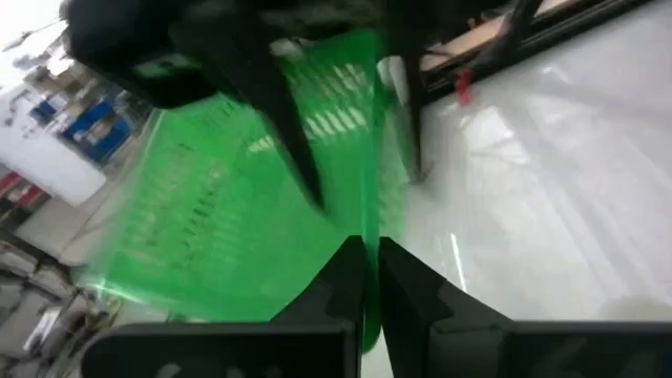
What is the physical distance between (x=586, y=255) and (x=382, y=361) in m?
0.17

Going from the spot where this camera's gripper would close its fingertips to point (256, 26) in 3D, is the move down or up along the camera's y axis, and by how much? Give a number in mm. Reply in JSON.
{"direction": "up", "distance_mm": 79}

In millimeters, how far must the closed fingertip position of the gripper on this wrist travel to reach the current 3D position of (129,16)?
112

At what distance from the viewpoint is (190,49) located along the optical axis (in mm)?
118

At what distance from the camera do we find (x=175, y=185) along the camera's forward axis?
0.21m

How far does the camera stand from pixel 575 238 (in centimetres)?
25.2

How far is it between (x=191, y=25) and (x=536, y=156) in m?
0.32

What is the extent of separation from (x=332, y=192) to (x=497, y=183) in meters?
0.21

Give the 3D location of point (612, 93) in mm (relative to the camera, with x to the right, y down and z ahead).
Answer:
(263, -94, 323)

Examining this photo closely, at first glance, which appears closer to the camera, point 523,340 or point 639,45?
point 523,340

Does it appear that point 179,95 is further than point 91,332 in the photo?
No

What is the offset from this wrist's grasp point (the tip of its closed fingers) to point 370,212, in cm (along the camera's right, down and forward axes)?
(-0.1, -1.3, -0.6)

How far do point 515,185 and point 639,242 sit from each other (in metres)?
0.10

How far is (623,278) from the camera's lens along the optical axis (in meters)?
0.22

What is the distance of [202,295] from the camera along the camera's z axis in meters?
0.19

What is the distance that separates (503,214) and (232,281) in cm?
23.4

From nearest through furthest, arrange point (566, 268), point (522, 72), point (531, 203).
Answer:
point (566, 268)
point (531, 203)
point (522, 72)

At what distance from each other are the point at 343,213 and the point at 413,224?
7.23 inches

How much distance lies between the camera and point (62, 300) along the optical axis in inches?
109.30

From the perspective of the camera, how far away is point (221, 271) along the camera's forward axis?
0.20m

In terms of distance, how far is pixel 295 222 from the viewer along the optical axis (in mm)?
197

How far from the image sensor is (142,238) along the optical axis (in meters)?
0.19

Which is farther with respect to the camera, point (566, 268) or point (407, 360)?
point (566, 268)

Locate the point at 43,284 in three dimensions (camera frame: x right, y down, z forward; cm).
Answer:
(-258.6, 80.4, 294.0)

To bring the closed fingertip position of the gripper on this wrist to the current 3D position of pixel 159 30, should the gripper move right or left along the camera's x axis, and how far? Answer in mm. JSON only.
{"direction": "left", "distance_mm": 72}

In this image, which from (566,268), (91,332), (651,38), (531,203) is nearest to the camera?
(566,268)

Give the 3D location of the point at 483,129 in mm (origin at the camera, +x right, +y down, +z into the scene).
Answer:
(165, -71, 386)
